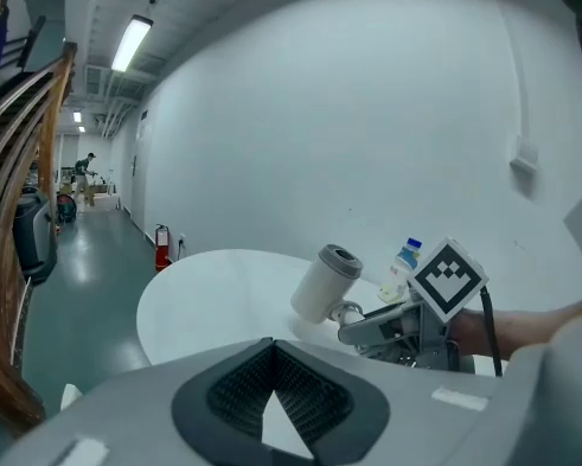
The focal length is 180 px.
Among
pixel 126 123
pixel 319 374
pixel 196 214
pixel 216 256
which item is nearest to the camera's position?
pixel 319 374

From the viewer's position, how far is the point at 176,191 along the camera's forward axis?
56.84 inches

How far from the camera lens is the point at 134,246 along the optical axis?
187.5 cm

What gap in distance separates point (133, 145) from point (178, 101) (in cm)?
216.9

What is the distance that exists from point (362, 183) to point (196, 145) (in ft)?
4.09

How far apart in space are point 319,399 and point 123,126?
6100 mm

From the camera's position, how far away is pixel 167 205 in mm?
1572

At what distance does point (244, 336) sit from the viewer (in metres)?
0.26

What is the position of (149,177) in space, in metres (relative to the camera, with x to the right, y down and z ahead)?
(-1.803, -0.778, 1.897)

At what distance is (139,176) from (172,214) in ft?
5.25

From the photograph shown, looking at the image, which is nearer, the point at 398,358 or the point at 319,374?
the point at 319,374

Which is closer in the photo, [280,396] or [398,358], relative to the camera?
[280,396]

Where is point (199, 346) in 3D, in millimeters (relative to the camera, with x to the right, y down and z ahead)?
(-132, 166, 210)

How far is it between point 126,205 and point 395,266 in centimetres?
470.0

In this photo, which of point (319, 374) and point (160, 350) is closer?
point (319, 374)

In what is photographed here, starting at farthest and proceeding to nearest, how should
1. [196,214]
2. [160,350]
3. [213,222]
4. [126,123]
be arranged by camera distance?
[126,123]
[196,214]
[213,222]
[160,350]

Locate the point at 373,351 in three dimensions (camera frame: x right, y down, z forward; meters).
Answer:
(0.120, 0.162, 0.210)

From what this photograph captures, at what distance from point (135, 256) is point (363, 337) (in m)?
2.41

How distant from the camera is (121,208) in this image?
3.31 m

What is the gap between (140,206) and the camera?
2231 mm

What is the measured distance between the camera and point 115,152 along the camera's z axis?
3293 millimetres

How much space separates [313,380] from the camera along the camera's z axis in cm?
6.5

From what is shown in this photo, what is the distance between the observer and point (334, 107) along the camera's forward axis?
66.3 cm
